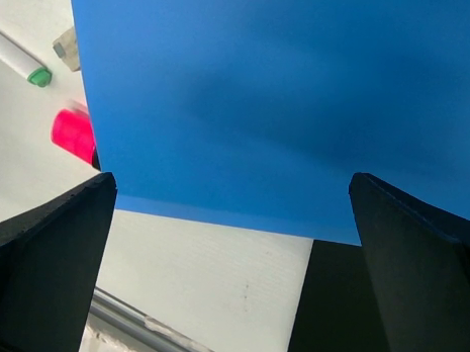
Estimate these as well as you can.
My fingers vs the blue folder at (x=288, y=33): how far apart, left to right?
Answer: right by 25 mm
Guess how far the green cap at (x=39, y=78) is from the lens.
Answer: ~243 mm
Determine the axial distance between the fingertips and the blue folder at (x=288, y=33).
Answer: ~58 mm
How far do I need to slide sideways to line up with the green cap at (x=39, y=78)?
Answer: left by 118 mm
